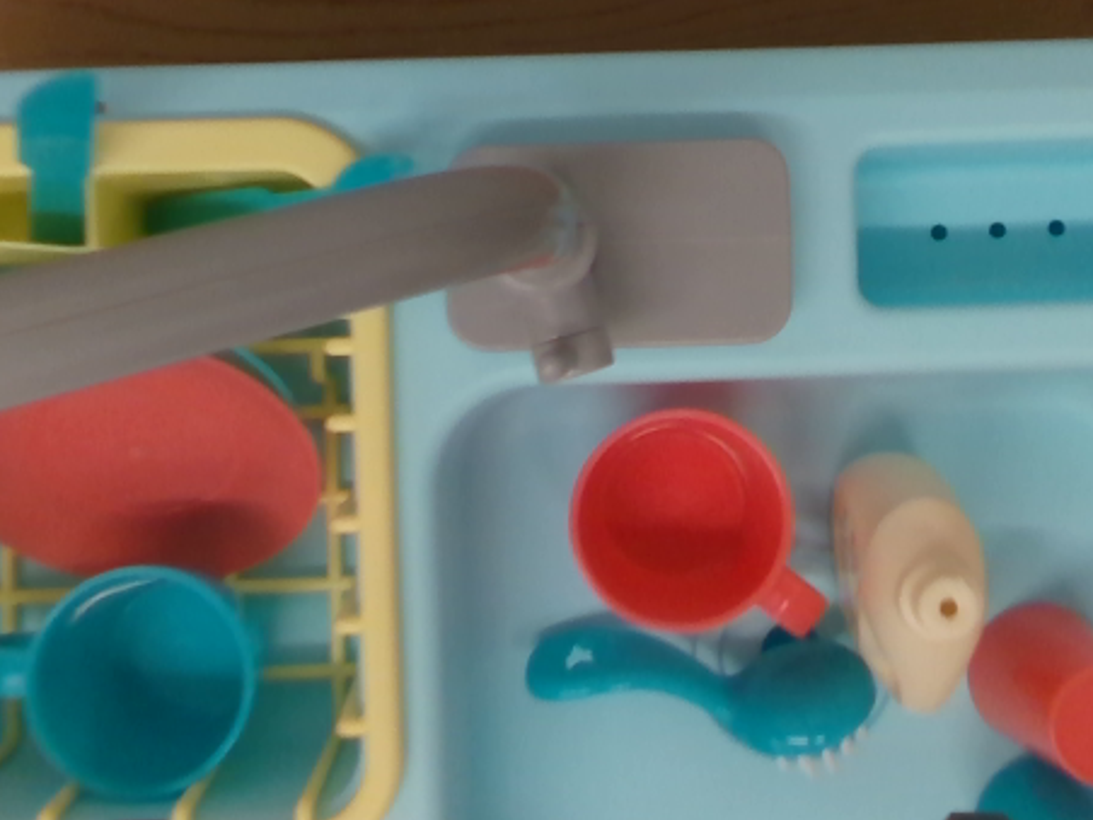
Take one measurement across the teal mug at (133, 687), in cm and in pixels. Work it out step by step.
True size ~ 5.9 cm
Edge pixels: (74, 591), (193, 784)
Size in the image = sqrt((193 - 74)**2 + (784 - 591)**2) = 227 px
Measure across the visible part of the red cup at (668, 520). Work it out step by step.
True size ~ 5.8 cm
Edge pixels: (569, 519), (791, 523)
Size in the image = sqrt((791 - 569)**2 + (523 - 519)**2) = 222 px
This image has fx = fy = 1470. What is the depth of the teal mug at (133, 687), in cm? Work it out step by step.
Depth = focal length * true size / size in the image = 1470 * 5.9 / 227 = 38.2 cm
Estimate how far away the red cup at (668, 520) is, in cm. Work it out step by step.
Depth = focal length * true size / size in the image = 1470 * 5.8 / 222 = 38.4 cm
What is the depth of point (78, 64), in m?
0.472
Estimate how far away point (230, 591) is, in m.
0.410
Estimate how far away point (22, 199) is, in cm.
38.5
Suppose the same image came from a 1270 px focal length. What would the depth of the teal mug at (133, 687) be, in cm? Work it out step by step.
Depth = focal length * true size / size in the image = 1270 * 5.9 / 227 = 33.0 cm
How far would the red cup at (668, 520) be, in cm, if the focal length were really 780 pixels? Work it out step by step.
Depth = focal length * true size / size in the image = 780 * 5.8 / 222 = 20.4 cm
